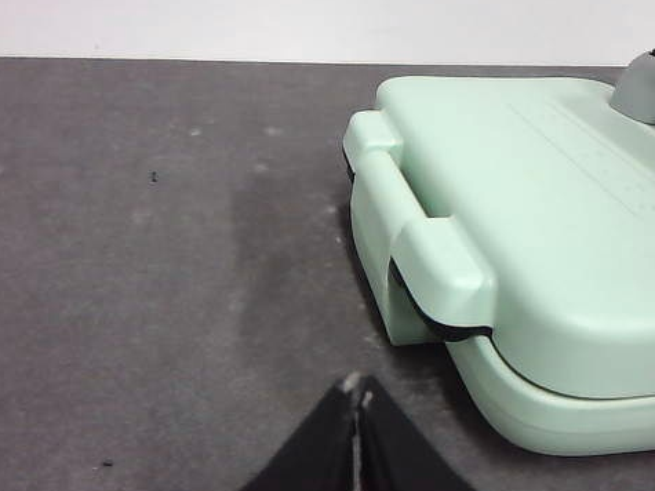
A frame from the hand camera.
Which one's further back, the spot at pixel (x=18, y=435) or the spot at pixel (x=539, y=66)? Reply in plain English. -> My answer is the spot at pixel (x=539, y=66).
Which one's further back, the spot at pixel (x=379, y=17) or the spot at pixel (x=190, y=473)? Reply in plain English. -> My answer is the spot at pixel (x=379, y=17).
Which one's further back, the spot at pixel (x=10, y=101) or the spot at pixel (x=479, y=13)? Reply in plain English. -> My answer is the spot at pixel (x=479, y=13).
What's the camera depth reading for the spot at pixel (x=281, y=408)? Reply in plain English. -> Roughly 0.275 metres from the viewpoint.
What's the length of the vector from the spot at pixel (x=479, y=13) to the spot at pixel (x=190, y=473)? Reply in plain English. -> That's roughly 0.618 metres.
